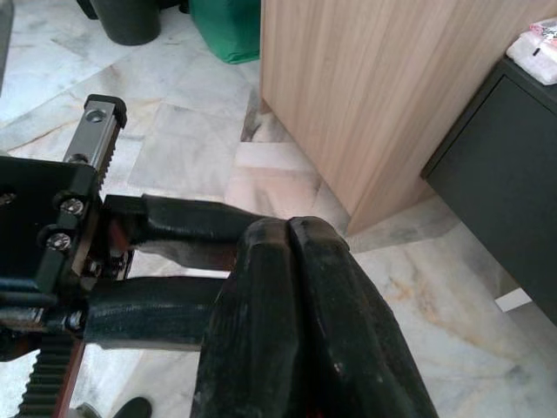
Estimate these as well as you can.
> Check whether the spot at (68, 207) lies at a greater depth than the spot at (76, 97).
No
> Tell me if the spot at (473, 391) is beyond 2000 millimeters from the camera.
No
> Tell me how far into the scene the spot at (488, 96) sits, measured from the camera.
I'd say 649 millimeters.
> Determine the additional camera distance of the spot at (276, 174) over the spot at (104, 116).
Approximately 990 millimeters.
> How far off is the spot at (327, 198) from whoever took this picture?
It's about 1085 millimeters away.
